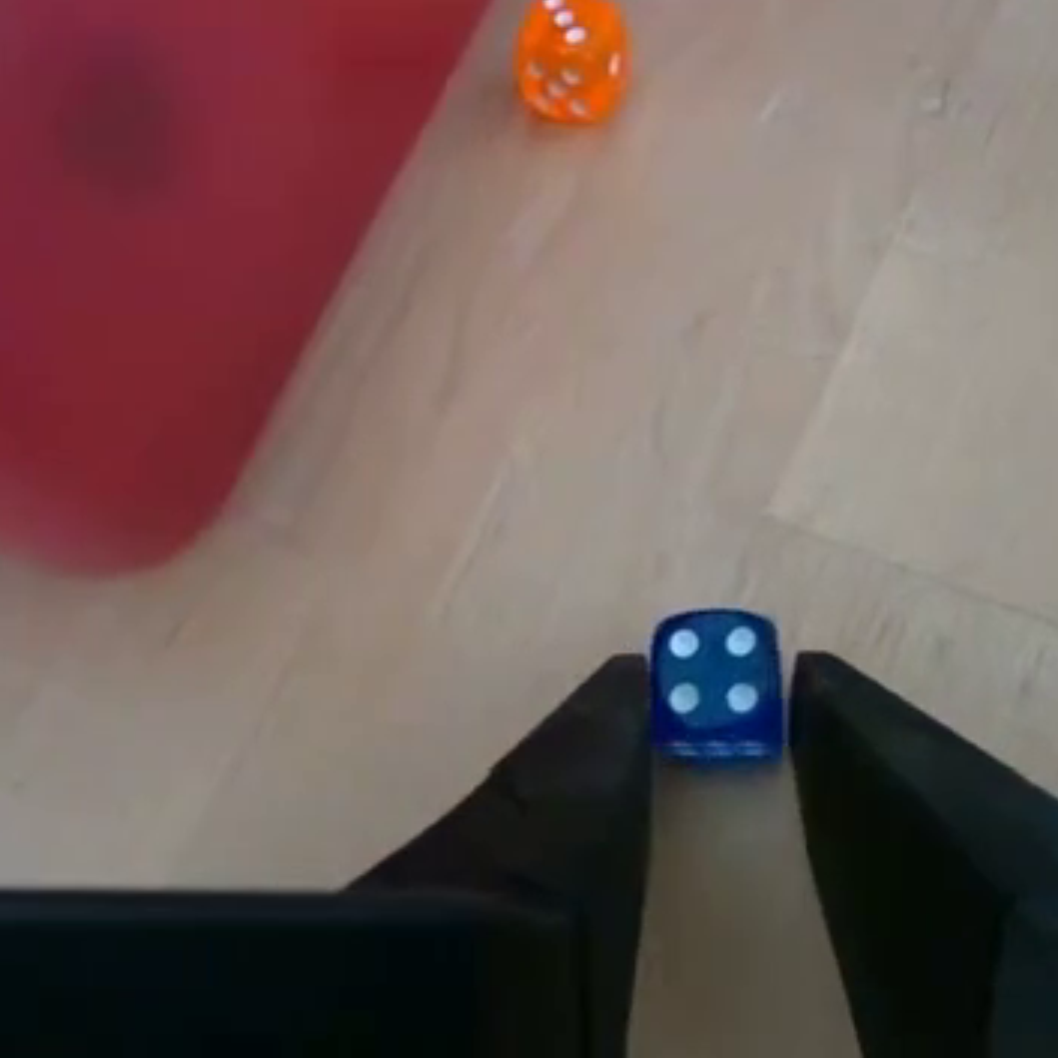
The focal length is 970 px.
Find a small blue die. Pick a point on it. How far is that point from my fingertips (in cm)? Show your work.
Where the fingertips would meet: at (713, 696), depth ≈ 11.0 cm
Small blue die: at (711, 684), depth ≈ 10.6 cm
Ahead = object depth - fingertip depth = 10.6 - 11.0 = -0.4 cm
Right of the fingertips ≈ 0.0 cm
Down from the fingertips ≈ -0.2 cm
Straight-line distance = sqrt(ahead^2 + right^2 + down^2) = sqrt((-0.4)^2 + 0.0^2 + (-0.2)^2) = 0.4 cm
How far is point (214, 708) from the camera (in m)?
0.13
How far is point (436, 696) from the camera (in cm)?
12.4
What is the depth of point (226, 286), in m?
0.12
